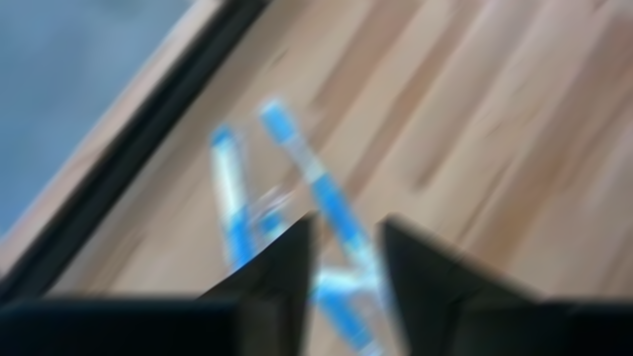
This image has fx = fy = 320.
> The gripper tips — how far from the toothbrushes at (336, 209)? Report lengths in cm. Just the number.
13.3
